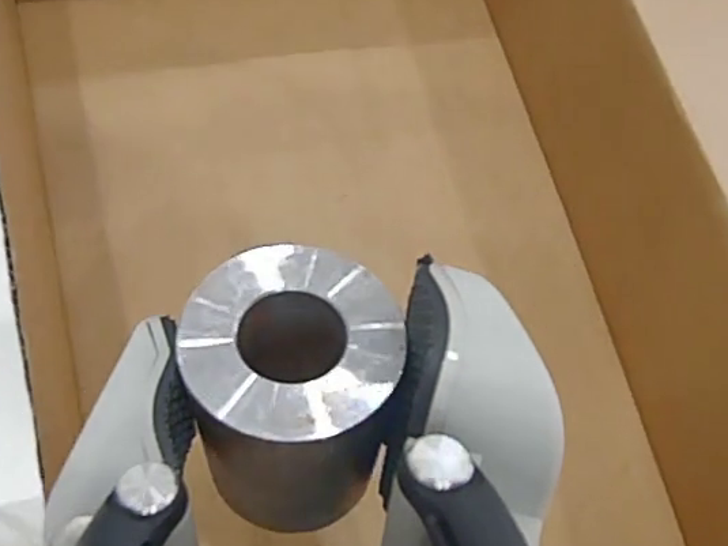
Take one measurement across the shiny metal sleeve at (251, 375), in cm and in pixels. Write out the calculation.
True size ≈ 3.6 cm
Edges: (175, 354), (386, 414)
Apparent size = sqrt((386 - 175)^2 + (414 - 354)^2) = 219 px
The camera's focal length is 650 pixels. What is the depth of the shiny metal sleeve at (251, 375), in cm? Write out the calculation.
Distance = focal length * true size / apparent size = 650 * 3.6 / 219 = 10.7 cm
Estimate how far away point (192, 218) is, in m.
0.239
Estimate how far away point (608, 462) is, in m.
0.239
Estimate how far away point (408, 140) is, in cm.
26.4
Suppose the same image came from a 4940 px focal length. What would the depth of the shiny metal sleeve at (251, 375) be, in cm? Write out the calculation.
Distance = focal length * true size / apparent size = 4940 * 3.6 / 219 = 81.2 cm
